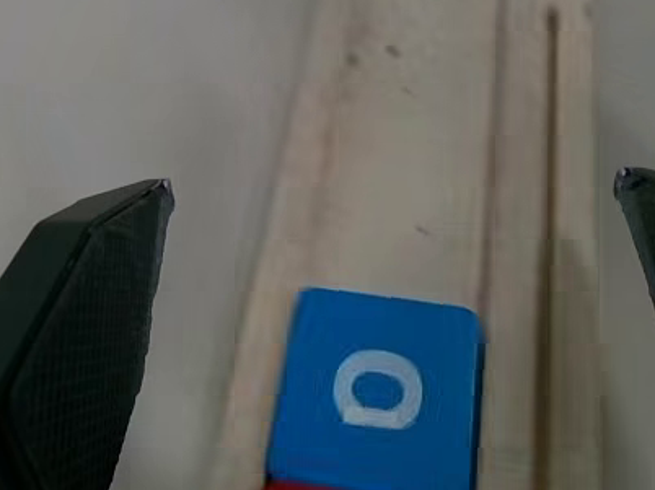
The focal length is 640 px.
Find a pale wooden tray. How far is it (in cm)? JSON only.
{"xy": [434, 178], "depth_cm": 12.4}
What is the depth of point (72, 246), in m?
0.073
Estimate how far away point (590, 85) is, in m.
0.130
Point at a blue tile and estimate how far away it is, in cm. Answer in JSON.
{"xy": [380, 385], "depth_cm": 10.0}
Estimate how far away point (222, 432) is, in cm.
10.4
